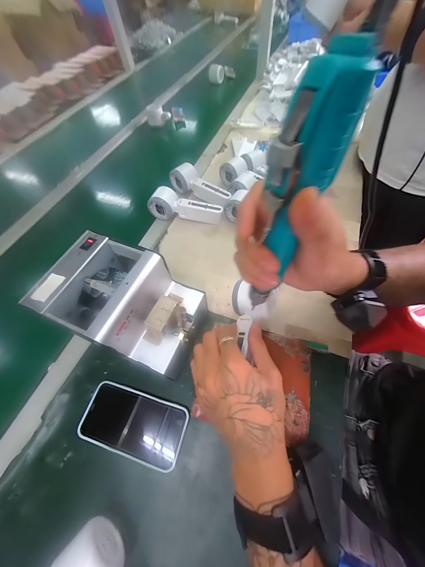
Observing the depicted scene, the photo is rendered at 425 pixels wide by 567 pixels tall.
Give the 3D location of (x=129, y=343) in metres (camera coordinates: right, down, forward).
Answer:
(-0.107, 0.077, 0.271)

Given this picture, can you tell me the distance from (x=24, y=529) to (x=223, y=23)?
245.8 centimetres

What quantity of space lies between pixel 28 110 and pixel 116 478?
1.255 m

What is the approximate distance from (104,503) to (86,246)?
317mm

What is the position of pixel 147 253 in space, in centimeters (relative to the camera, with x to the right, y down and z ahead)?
(-8.2, -3.8, 26.5)

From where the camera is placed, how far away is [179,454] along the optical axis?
27.8 centimetres

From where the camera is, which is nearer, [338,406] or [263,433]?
[263,433]

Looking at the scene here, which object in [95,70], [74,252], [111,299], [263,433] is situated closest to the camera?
[263,433]

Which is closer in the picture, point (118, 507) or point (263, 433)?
point (263, 433)

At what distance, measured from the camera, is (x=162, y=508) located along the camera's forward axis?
0.252 meters

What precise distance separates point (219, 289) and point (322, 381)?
220 millimetres

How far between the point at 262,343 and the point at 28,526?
35.2cm

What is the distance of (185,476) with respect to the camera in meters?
0.266

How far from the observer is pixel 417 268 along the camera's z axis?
0.848 feet

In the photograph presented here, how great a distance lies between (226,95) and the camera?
946 mm

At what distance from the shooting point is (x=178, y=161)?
116.4 cm

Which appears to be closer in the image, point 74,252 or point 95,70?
point 74,252

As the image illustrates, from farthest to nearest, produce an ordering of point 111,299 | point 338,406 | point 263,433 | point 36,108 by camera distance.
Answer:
point 36,108 → point 338,406 → point 111,299 → point 263,433

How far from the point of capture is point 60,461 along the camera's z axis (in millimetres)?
281

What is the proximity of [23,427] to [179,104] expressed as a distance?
1.192m

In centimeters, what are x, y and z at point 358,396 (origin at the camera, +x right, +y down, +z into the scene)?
(27.2, 21.0, 39.0)

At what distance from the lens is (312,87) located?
98 millimetres

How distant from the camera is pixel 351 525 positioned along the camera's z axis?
329mm
